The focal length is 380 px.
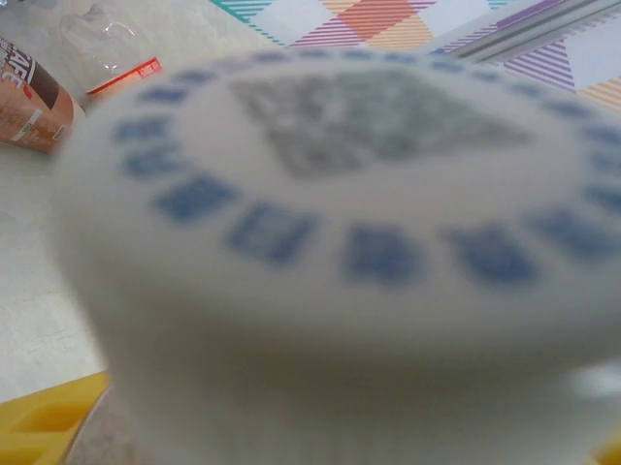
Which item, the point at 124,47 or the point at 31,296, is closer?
the point at 31,296

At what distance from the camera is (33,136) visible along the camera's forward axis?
9.03 inches

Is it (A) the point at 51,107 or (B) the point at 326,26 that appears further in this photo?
(B) the point at 326,26

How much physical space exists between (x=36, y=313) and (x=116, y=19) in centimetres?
25.9

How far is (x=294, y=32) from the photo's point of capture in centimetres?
55.0

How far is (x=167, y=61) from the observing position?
0.373m

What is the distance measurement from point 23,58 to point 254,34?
0.339 meters

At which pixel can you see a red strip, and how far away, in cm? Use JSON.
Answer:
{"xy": [124, 76], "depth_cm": 27.8}

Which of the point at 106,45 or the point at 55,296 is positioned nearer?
the point at 55,296

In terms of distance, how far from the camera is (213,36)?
0.435 metres

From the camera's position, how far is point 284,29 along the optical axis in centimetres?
54.2

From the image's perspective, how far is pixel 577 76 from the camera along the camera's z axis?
0.597 meters

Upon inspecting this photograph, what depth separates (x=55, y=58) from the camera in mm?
286

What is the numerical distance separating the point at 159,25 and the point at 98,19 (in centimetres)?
6.6

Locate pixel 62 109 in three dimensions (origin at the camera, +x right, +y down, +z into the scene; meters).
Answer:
(-0.153, -0.078, 0.237)

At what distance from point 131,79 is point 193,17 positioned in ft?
0.611

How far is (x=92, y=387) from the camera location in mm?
76

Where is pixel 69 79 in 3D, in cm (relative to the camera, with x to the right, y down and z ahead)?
(-18.2, -11.9, 29.1)
